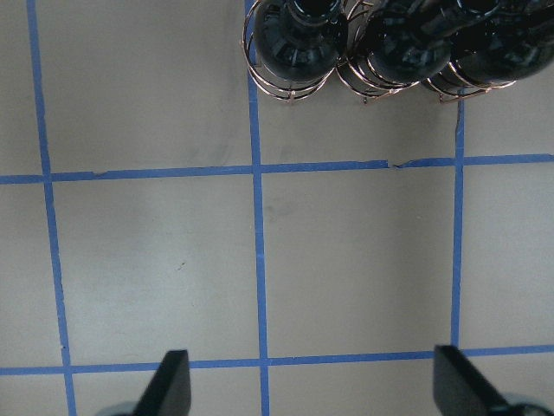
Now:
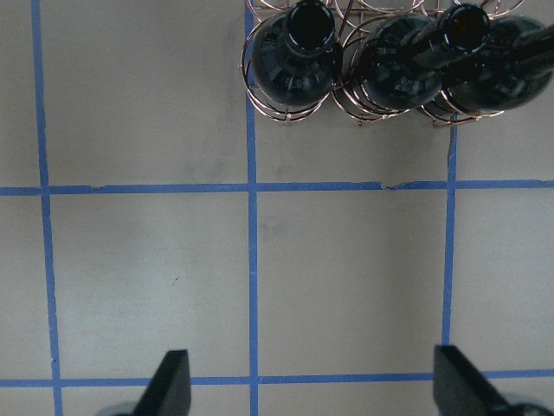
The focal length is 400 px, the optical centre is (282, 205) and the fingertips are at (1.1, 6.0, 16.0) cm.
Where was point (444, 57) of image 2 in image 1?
[455, 23]
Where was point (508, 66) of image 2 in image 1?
[521, 32]
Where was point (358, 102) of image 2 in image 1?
[364, 77]
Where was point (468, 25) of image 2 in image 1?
out of view
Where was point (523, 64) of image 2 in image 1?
[536, 29]
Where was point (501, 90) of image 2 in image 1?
[512, 59]
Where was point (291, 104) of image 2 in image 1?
[295, 80]
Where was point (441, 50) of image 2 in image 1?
[452, 14]
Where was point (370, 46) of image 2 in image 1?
[376, 17]
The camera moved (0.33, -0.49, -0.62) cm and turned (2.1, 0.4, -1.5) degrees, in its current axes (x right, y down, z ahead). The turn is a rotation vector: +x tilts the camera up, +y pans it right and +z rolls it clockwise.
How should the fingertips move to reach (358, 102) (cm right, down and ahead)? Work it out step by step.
In image 1: (364, 77)
Lens distortion: small
Corrected for the turn = (364, 77) rotated by (-2.1, -0.4, 1.5) degrees = (363, 95)
Disparity in y = 95 - 102 = -7 px, too small to triangulate
Depth by eye: about 36.8 cm
Right of the camera = (x - centre x) * depth / focal length = (358 - 282) * 36.8 / 400 = 7.0 cm
Down from the camera = (y - centre y) * depth / focal length = (102 - 205) * 36.8 / 400 = -9.5 cm
From the fingertips = (right, down, depth) - fingertips = (7.0, -9.5, 36.8) - (1.1, 6.0, 16.0) = (5.9, -15.5, 20.8) cm
Between the fingers? no
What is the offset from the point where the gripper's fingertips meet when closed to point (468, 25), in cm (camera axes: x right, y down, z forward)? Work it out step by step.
In image 1: out of view, so can't triangulate
Depth by eye: about 21.6 cm
Right of the camera = (x - centre x) * depth / focal length = (468 - 282) * 21.6 / 400 = 10.0 cm
Down from the camera = (y - centre y) * depth / focal length = (25 - 205) * 21.6 / 400 = -9.7 cm
From the fingertips = (right, down, depth) - fingertips = (10.0, -9.7, 21.6) - (1.1, 6.0, 16.0) = (8.9, -15.7, 5.6) cm
Between the fingers? no
